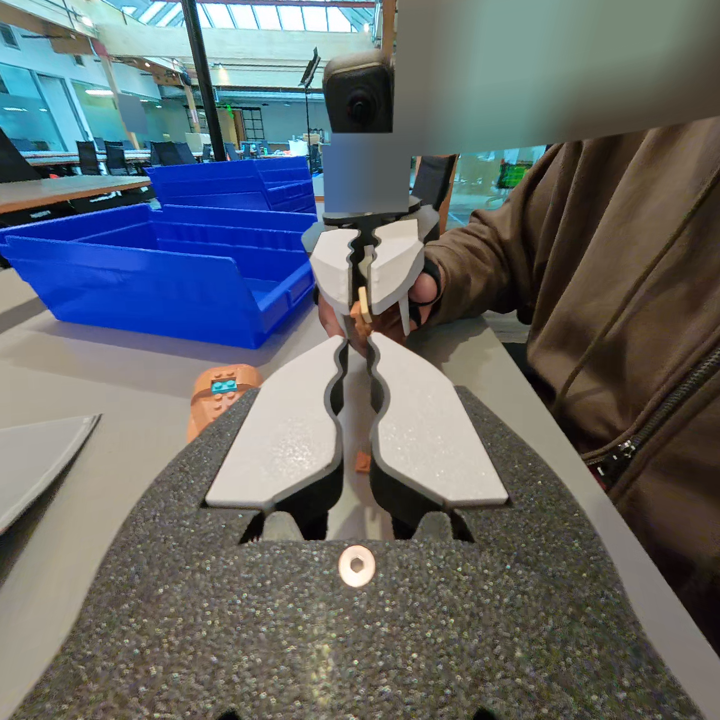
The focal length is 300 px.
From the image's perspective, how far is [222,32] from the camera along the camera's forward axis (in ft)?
15.835

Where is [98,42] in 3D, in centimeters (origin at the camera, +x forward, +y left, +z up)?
(487.7, 422.3, 513.1)

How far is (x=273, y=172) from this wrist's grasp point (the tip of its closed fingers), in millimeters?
765

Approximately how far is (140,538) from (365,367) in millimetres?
252

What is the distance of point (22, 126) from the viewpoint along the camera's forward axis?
183.73 inches

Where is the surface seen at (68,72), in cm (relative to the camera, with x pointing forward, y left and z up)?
(496.6, 478.7, 472.6)

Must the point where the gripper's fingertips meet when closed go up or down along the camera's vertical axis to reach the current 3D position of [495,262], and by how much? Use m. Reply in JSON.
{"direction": "up", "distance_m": 0.109}

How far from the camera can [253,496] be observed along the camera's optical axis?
64mm

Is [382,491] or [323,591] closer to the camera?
[323,591]

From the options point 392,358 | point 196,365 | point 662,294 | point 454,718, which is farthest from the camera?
point 196,365

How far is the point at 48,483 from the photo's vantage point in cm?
18.3

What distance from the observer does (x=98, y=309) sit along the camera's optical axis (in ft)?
1.109

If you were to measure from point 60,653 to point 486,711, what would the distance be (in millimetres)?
59

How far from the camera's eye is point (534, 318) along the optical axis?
323 millimetres

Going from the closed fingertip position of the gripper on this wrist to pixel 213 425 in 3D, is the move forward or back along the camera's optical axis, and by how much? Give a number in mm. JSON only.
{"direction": "back", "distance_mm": 62}

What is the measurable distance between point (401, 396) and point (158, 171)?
80.6 centimetres

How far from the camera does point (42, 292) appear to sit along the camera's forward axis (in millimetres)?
341

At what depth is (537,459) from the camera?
72mm

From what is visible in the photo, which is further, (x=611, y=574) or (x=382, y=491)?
(x=382, y=491)

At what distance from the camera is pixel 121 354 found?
12.39 inches

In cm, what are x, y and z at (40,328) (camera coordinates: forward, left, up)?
(35.3, 37.4, 3.7)

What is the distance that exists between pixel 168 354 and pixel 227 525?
1.020 feet

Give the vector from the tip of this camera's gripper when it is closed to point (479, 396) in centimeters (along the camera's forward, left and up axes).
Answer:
(13.0, -10.9, -4.2)

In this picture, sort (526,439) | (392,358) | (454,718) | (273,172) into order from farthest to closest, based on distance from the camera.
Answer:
(273,172) → (526,439) → (392,358) → (454,718)

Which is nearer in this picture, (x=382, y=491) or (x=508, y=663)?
(x=508, y=663)

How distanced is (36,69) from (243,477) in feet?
27.146

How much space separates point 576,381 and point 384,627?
264 millimetres
